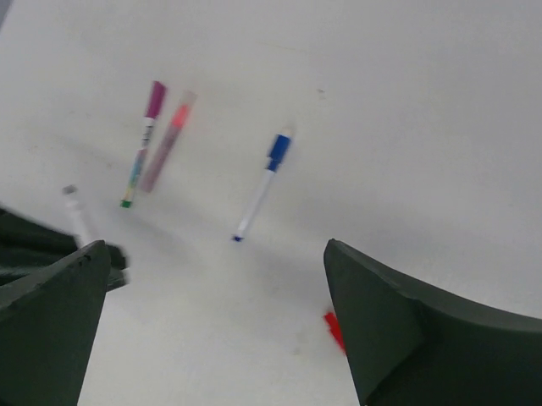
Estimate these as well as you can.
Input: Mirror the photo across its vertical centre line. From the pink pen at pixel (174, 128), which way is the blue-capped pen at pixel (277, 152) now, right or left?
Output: Left
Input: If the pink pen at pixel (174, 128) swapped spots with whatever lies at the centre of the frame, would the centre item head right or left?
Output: Left
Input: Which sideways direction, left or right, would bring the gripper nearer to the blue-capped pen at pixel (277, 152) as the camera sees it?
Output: Right
